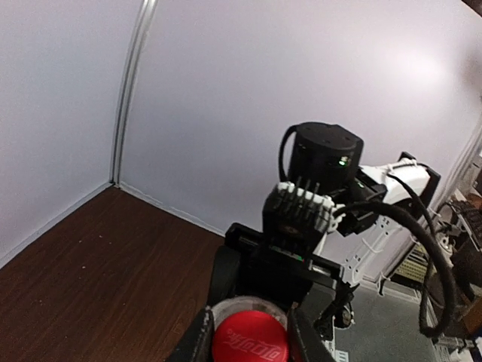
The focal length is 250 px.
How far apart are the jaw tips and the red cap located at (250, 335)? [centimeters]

0.9 centimeters

